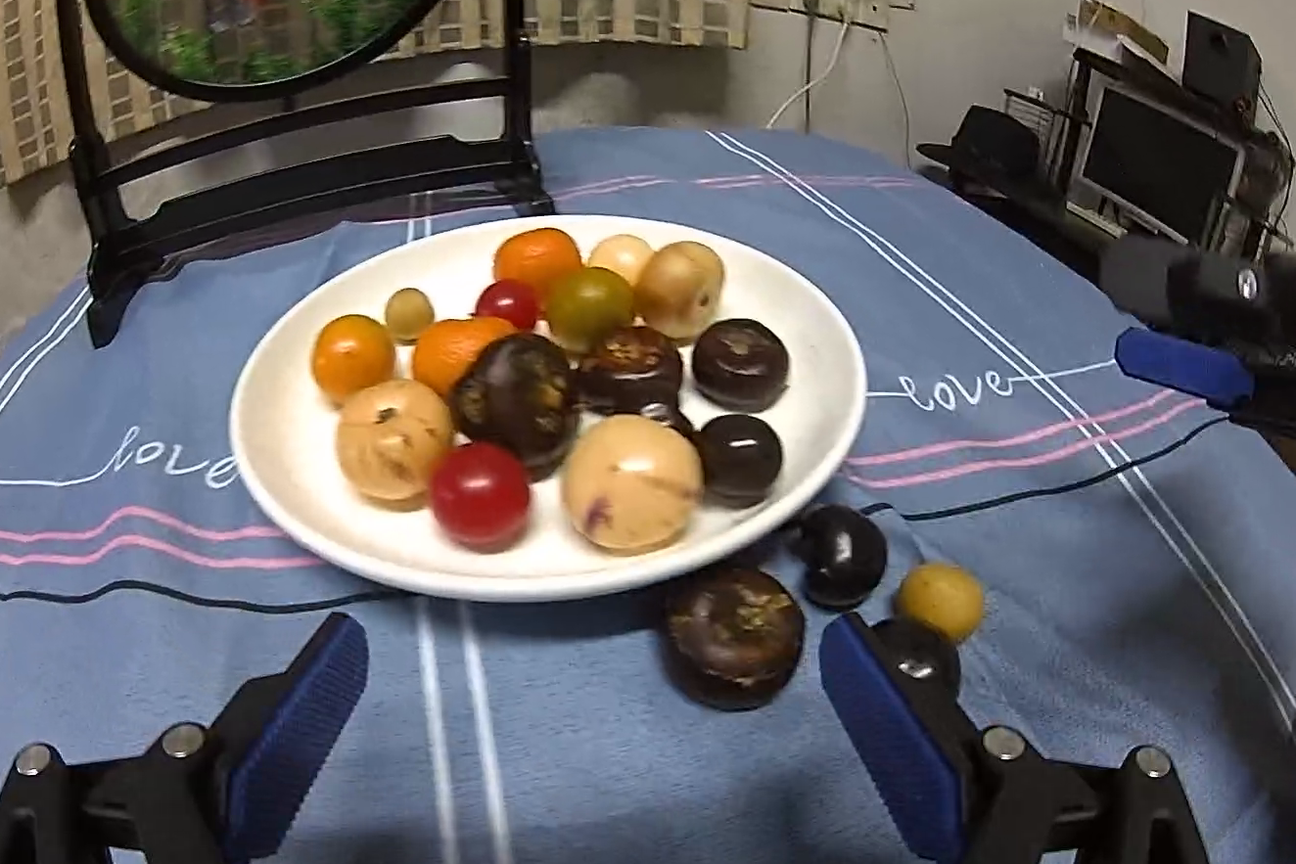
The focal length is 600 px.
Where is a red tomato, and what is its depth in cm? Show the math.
Pixel: (480, 493)
Edge pixels: (480, 442), (480, 549)
Span in the image = 549 - 442 = 107 px
Actual span ≈ 3.2 cm
Distance = focal length · actual span / span in the image = 600 · 3.2 / 107 = 17.9 cm
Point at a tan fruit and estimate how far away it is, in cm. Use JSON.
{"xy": [397, 432], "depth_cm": 18.7}
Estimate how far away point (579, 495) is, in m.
0.171
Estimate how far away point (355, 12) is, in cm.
31.9
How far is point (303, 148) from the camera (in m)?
0.908
